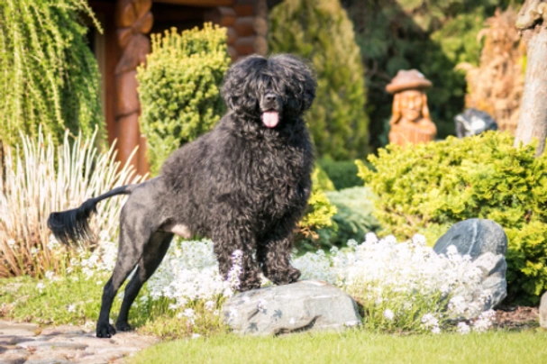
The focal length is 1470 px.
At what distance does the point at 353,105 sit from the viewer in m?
30.2

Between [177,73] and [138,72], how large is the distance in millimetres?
2215

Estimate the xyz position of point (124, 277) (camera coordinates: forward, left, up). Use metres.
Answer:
(10.88, 1.10, -0.71)

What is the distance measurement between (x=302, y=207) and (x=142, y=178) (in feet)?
26.7

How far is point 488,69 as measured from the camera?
3503 centimetres

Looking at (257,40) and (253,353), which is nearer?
(253,353)

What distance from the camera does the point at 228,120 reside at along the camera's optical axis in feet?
33.5

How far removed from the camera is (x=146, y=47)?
2073 centimetres

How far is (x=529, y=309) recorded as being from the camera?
13367 millimetres

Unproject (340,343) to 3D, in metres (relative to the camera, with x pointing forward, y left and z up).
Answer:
(9.29, -0.42, -1.02)

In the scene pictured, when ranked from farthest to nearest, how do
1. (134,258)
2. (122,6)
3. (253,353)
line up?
(122,6)
(134,258)
(253,353)

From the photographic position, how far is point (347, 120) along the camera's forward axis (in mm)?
29781

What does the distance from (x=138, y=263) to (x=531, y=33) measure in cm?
606

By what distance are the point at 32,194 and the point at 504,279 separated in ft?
16.7

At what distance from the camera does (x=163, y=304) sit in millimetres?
12047

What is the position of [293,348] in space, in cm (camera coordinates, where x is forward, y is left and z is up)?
(919, -12, -104)

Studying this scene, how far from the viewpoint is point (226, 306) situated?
1021cm

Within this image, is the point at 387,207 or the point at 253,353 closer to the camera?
the point at 253,353

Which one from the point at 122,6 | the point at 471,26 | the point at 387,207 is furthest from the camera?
the point at 471,26

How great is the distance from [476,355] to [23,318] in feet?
15.0

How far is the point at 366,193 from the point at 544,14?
7.57 meters

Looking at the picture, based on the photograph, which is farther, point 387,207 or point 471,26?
point 471,26

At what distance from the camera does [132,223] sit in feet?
35.4
